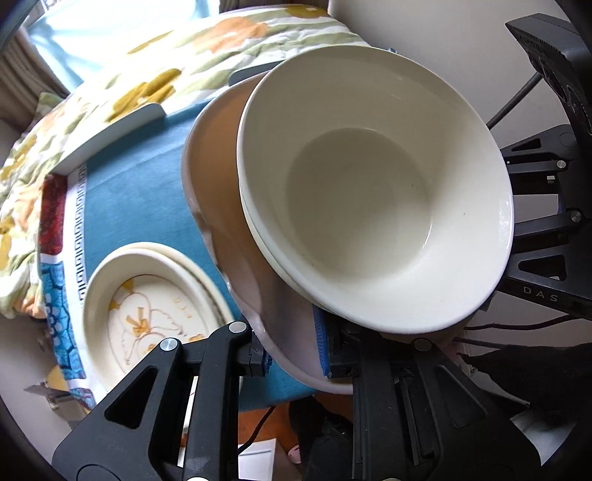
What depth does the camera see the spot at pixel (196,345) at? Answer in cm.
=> 7.3 centimeters
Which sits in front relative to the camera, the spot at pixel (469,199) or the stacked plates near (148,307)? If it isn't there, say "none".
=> The spot at pixel (469,199)
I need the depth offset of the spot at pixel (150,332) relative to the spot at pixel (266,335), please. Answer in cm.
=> 10.8 centimeters
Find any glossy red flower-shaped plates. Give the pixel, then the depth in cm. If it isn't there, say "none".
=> none
